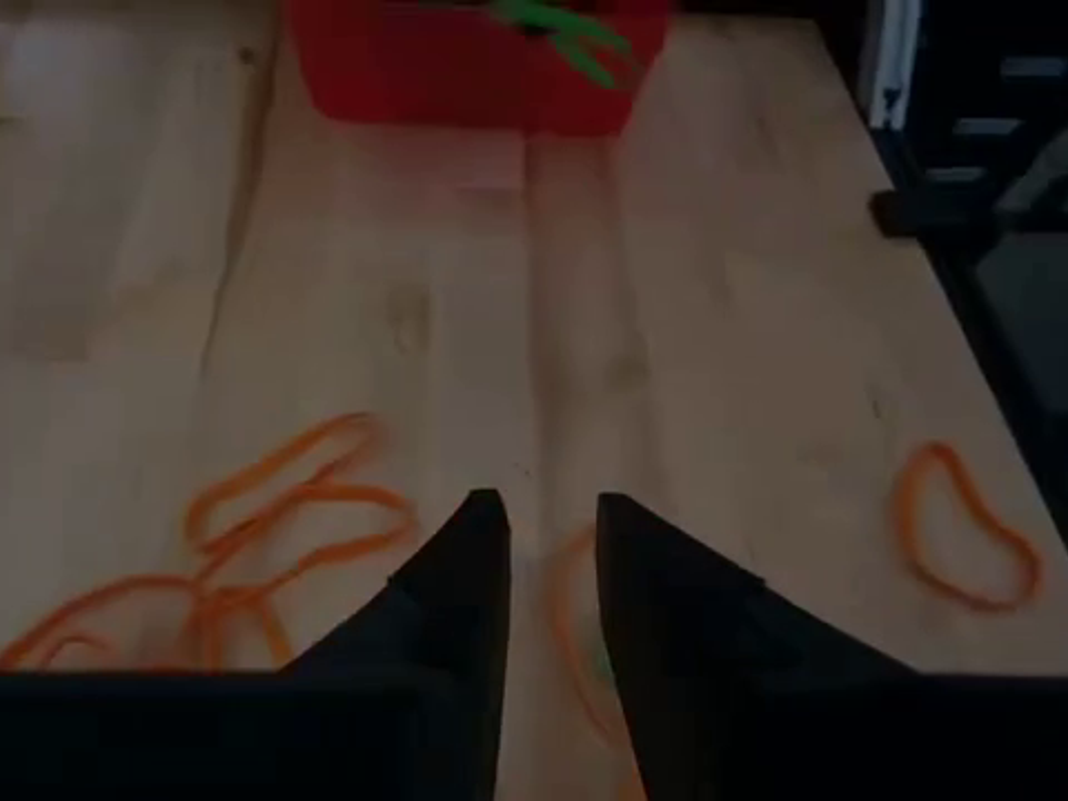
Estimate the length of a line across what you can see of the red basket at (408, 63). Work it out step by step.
Physical span ≈ 17.0 cm
Opposite edges: (303, 67), (648, 67)
Apparent span = 648 - 303 = 345 px
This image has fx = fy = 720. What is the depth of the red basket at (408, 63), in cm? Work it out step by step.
Distance from the camera = focal length * physical span / apparent span = 720 * 17.0 / 345 = 35.5 cm
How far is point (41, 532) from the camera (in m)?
0.25
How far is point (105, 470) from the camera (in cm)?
26.5
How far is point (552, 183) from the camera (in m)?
0.36
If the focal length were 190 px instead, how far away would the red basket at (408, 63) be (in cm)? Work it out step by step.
Distance from the camera = focal length * physical span / apparent span = 190 * 17.0 / 345 = 9.4 cm
